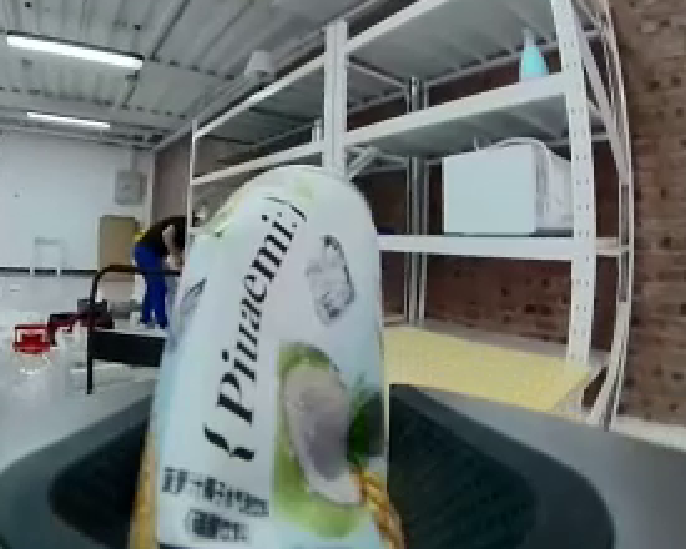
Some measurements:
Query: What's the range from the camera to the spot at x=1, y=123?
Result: 398.7 cm
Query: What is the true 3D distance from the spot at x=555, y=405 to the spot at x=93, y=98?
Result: 571.6 cm
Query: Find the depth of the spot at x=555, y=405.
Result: 64.8 cm
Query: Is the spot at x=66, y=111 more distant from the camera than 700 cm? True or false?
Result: False
